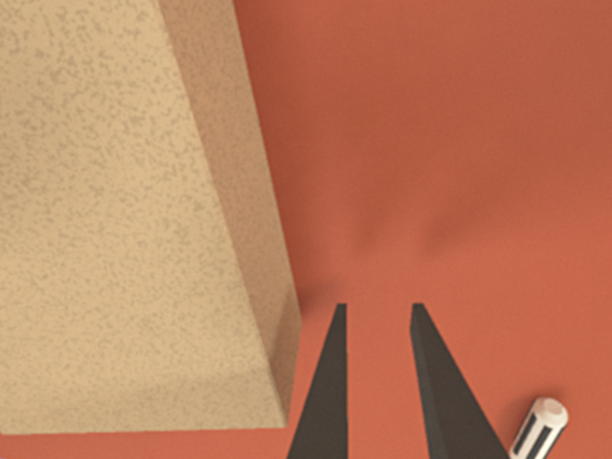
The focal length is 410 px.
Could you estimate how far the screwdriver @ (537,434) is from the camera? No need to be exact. roughly 18 centimetres
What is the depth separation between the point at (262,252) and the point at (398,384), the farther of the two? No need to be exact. roughly 7 centimetres
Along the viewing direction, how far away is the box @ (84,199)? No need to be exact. roughly 9 centimetres
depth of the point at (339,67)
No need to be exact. roughly 11 centimetres
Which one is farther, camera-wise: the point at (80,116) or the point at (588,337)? the point at (588,337)
